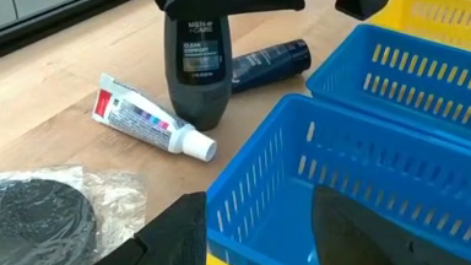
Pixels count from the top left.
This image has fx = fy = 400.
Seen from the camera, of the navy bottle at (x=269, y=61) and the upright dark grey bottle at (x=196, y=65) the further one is the navy bottle.
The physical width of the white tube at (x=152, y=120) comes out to 0.027 m.
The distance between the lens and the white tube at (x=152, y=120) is 0.270 m.
